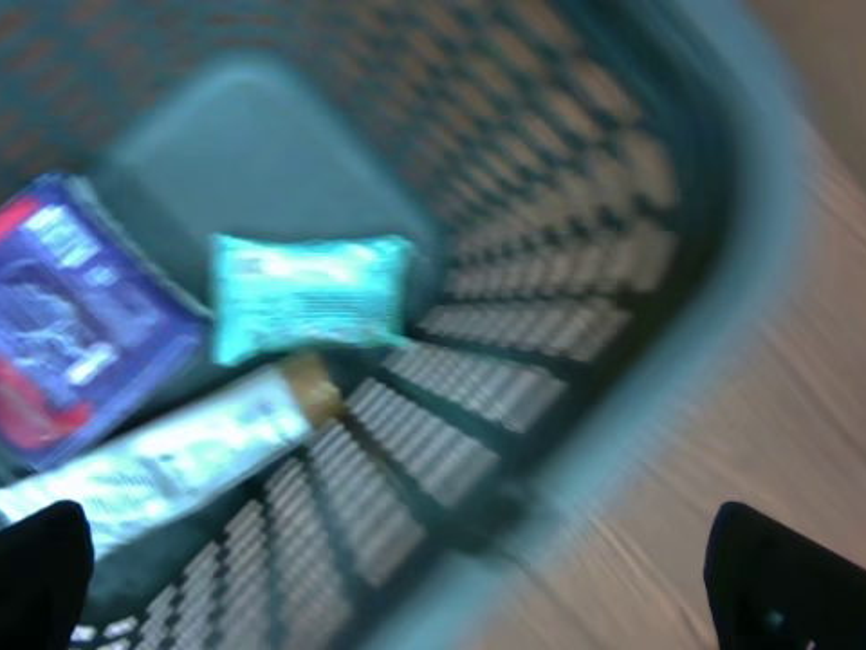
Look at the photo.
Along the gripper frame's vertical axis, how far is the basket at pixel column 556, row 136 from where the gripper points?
Approximately 3.5 centimeters up.
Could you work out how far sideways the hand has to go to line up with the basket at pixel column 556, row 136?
It's 7.3 centimeters right.
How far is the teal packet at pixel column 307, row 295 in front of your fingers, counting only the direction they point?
The teal packet at pixel column 307, row 295 is 28.9 centimeters ahead.
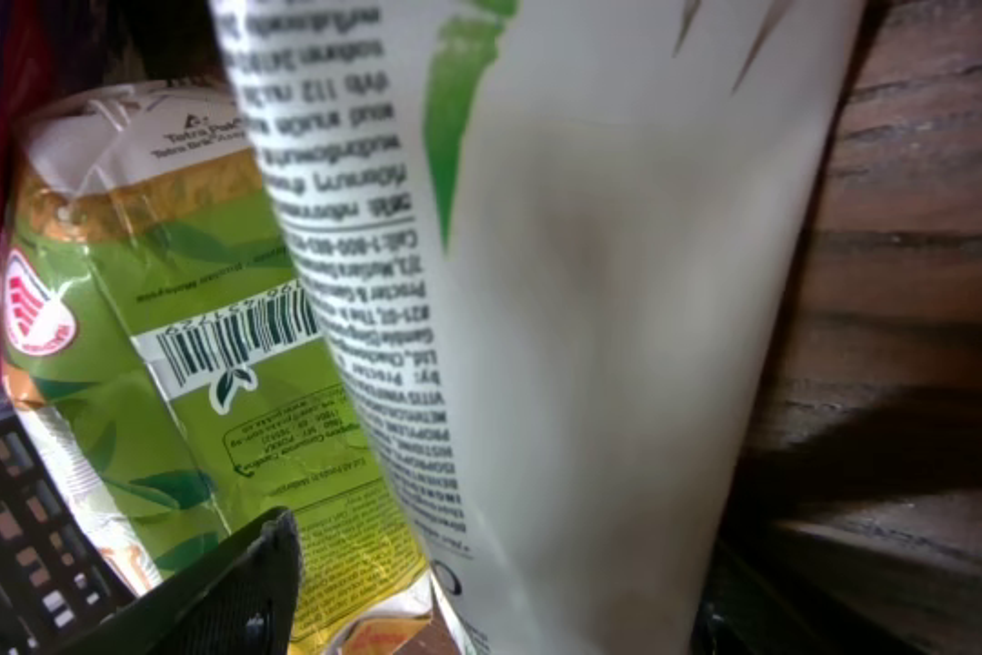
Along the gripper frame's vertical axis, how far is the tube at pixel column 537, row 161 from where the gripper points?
Approximately 6.3 centimeters up.
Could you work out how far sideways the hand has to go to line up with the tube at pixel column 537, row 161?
It's 0.4 centimeters right.
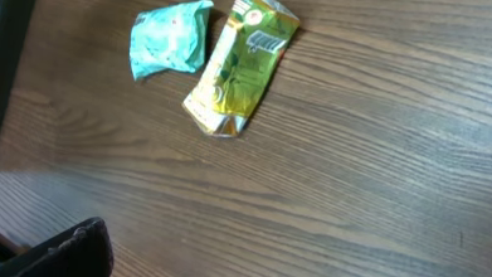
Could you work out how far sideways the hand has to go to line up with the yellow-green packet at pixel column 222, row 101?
It's 7.7 centimeters left.
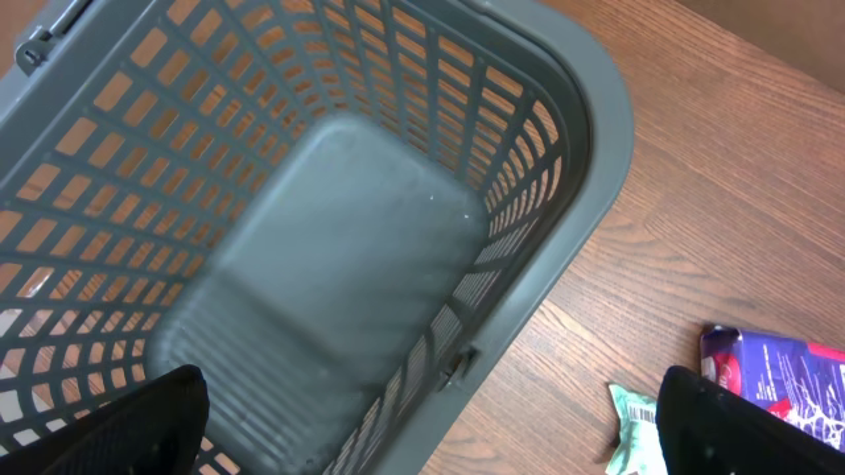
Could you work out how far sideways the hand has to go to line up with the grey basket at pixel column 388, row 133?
It's 3.9 centimeters left.
